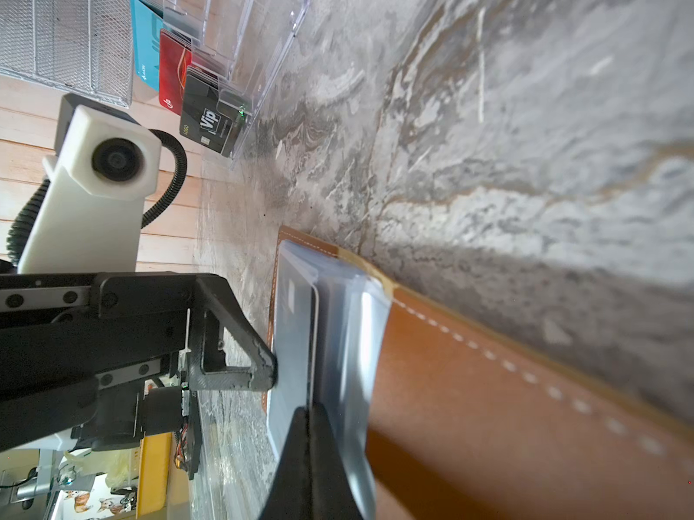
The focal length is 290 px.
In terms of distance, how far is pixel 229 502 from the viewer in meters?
0.233

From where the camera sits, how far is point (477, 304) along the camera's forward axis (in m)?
0.071

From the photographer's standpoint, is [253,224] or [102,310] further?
[253,224]

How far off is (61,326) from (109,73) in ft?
1.647

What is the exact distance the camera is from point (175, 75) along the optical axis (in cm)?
24.0

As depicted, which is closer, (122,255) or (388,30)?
(388,30)

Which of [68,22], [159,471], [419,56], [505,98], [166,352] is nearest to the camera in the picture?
[505,98]

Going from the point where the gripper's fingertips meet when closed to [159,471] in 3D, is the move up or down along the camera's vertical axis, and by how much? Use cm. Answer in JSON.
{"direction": "down", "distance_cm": 46.0}

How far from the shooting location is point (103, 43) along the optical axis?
40.6cm

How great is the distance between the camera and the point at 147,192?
0.434ft

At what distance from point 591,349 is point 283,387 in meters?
0.105

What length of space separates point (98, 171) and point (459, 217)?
148 mm

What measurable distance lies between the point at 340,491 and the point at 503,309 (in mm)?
49

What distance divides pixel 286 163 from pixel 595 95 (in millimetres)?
144

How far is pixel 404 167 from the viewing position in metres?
0.092

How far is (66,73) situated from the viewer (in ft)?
1.300

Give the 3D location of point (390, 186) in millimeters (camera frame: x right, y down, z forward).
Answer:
(13, -23, 97)

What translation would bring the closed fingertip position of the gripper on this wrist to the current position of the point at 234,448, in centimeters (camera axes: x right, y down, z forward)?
(-7.9, 9.6, 13.6)

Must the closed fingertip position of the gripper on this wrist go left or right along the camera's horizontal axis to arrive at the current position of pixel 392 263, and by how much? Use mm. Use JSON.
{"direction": "right", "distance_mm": 28}

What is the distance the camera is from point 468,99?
0.076m

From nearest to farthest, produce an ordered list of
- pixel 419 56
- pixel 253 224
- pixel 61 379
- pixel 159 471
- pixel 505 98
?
pixel 505 98
pixel 419 56
pixel 61 379
pixel 253 224
pixel 159 471

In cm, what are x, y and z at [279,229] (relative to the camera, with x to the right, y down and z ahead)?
(-4.3, -1.8, 17.6)

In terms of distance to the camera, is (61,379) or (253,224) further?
(253,224)

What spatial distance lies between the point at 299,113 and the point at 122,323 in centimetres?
14.5

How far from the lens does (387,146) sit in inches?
3.90

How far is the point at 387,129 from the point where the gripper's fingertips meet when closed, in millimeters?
94

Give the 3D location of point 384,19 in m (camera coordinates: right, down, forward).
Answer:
(0.012, -0.079, 0.104)
